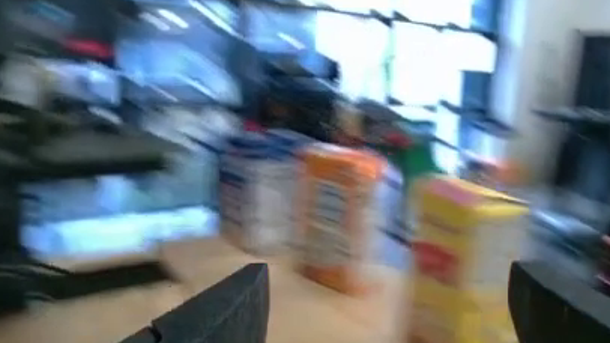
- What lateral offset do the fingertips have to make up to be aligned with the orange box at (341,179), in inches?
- 0.7 inches to the left
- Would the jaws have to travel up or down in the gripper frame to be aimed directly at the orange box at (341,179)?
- down
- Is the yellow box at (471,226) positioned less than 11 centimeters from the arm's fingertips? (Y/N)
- N
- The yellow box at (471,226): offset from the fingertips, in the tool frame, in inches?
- 2.5 inches to the right / 2.6 inches down / 7.1 inches forward
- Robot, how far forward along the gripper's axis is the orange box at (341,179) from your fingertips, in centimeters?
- approximately 31.8 centimeters
